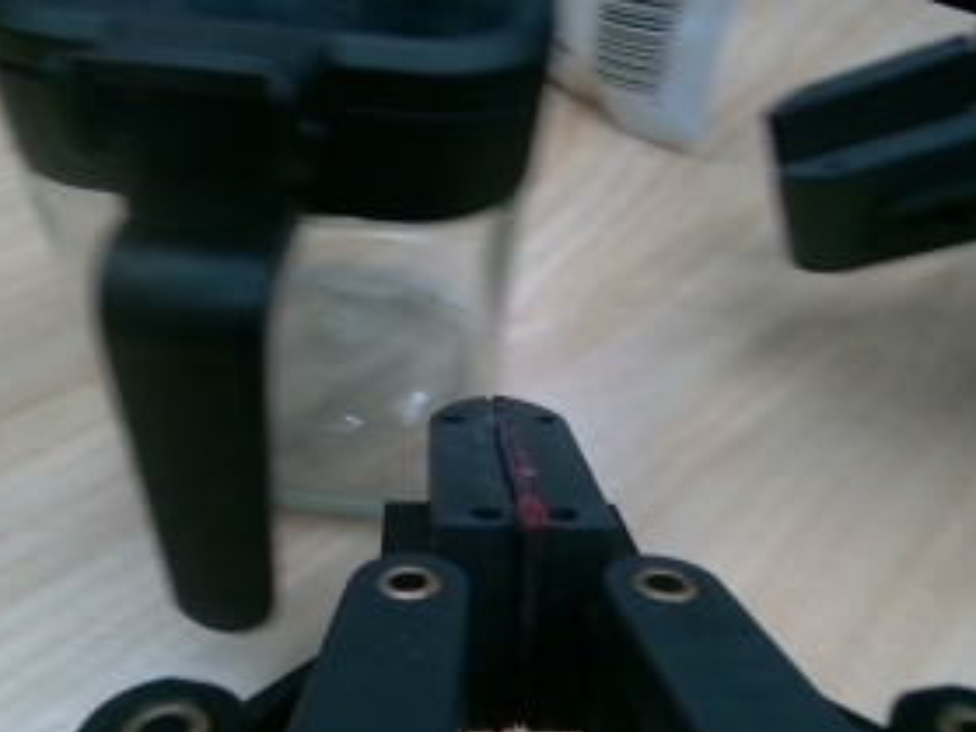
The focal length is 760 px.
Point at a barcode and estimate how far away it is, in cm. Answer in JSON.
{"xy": [620, 54], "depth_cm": 24.1}
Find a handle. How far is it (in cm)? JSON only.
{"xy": [190, 253], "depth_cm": 8.2}
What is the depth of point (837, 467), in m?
0.162
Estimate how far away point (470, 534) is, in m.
0.078
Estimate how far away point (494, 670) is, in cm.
8.0
